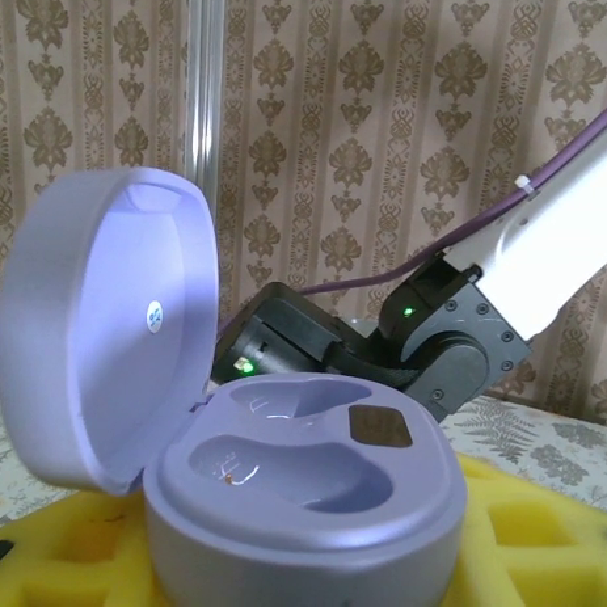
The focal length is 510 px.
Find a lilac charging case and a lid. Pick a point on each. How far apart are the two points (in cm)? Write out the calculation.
Lilac charging case: at (298, 488), depth ≈ 6.6 cm
Lid: at (108, 304), depth ≈ 7.2 cm
Offset in the image plane ≈ 3.6 cm
Depth offset = 7.2 - 6.6 = 0.6 cm
Distance = √(offset in the image plane² + depth offset²) = √(3.6² + 0.6²) = 3.6 cm
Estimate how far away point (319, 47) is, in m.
0.754
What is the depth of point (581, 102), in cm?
63.9
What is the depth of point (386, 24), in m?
0.711
